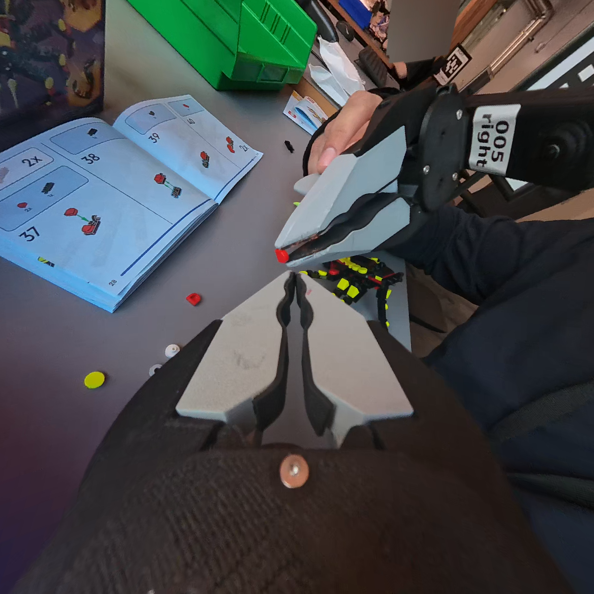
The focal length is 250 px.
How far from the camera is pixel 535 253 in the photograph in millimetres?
301

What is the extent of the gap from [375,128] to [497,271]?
302mm

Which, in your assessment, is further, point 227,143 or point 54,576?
point 227,143

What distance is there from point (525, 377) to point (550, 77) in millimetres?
723

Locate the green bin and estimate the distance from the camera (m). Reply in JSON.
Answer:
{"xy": [231, 41], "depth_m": 0.289}

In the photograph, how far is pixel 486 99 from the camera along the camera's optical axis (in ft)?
0.54

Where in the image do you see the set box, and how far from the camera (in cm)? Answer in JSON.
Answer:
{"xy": [48, 54], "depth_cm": 14.8}

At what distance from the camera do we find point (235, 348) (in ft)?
0.27

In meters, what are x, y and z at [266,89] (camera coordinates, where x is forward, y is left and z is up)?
(0.416, 0.051, 0.347)

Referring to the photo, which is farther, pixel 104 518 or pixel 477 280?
pixel 477 280

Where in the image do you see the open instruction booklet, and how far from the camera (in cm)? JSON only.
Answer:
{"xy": [106, 192], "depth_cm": 16.6}

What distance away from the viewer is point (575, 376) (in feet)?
0.68

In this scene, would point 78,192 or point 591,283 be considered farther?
point 591,283

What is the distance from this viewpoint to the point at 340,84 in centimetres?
49.6

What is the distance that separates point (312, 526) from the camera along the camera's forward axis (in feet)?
0.14

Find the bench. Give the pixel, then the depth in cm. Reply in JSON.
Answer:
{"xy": [58, 337], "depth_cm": 12.9}

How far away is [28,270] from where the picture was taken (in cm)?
13.6

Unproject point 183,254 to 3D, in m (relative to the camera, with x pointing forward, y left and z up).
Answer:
(0.193, 0.088, 0.033)

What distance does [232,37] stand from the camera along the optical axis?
0.29m

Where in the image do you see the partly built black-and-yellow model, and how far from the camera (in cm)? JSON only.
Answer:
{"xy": [360, 282], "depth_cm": 23.7}

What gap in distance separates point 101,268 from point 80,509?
135 mm

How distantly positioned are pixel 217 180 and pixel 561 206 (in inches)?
210.89
